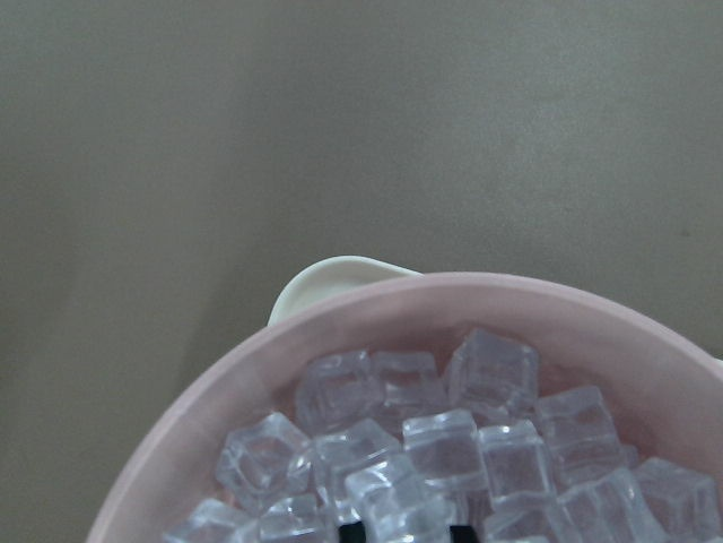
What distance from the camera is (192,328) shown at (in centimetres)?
24.0

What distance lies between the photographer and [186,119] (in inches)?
10.24

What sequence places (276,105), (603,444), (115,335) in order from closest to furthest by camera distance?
(603,444)
(115,335)
(276,105)

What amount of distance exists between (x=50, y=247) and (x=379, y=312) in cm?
17.6

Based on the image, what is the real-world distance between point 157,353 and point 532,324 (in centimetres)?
16.5

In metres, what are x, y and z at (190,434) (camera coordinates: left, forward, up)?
(0.051, 0.155, -0.049)

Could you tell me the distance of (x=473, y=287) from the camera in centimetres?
15.9

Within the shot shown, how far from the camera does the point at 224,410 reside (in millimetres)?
160

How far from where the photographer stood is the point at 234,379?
6.28 inches

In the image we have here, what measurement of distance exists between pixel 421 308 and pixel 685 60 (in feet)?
0.693

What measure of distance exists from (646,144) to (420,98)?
112 mm

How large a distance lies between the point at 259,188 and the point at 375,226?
59mm

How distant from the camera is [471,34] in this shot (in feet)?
0.878

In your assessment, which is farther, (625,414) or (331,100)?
(331,100)

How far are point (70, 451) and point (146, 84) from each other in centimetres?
17.8

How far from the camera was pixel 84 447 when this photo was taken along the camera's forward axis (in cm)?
23.0

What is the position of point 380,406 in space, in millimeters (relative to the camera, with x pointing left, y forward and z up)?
(-6, 170, -44)

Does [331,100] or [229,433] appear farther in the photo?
[331,100]

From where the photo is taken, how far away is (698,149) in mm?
254

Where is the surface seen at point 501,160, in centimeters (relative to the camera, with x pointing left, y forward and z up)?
(-6.7, 25.4, 5.3)

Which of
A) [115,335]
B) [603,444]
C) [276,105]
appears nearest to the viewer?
[603,444]

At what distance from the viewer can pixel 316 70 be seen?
0.868 feet

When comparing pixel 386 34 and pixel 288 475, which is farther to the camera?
pixel 386 34
